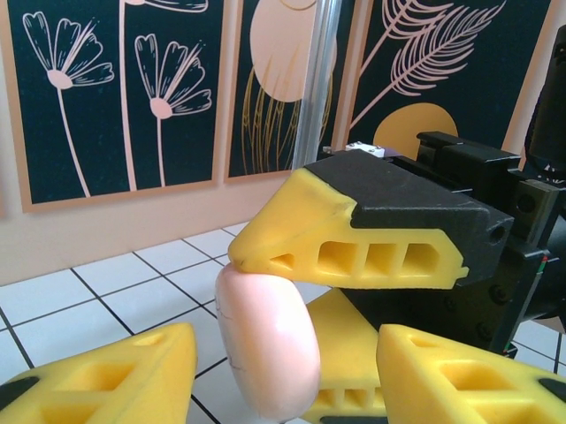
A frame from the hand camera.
> What's the depth to the point at (265, 344)? (in inches) Leave out the unit.
3.6
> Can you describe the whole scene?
A yellow and black robot gripper is at a pale pink, rounded object above a white tiled surface. More yellow gripper fingers poke in from the bottom corners of the view. Behind them, dark panels with pink and gold plant designs stand against a light wall.
> Which is the more faraway one, pixel (242, 276) or pixel (480, 132)?
pixel (480, 132)
> distance pixel (64, 387) and pixel (520, 181)
(in inches) Leave out the unit.
5.2
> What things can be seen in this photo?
Yellow and black robot grippers, a pale pink rounded object, a white tiled surface, and dark botanical art panels on a wall.
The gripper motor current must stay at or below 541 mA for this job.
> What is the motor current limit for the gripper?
541 mA
> How far is pixel (442, 26) to the point at (265, 344)? (in inches) Leave out the unit.
29.2
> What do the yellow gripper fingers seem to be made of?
Molded or printed plastic
